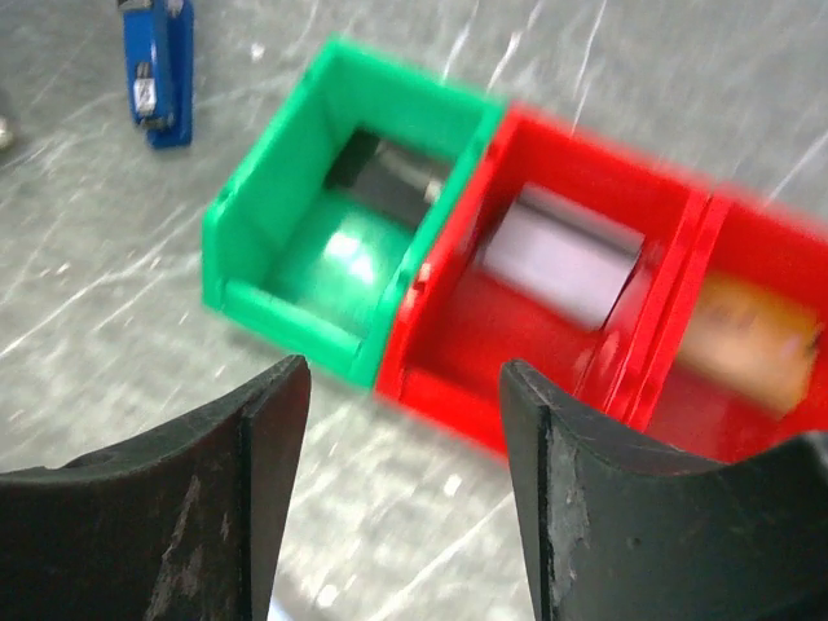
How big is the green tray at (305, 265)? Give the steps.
Actual size: about 18.1 cm
Edge pixels: (269, 339), (403, 65)
Size in the image = sqrt((403 - 269)^2 + (339 - 65)^2) = 305 px
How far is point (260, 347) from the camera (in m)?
0.335
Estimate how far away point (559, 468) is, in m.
0.083
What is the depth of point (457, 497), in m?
0.302
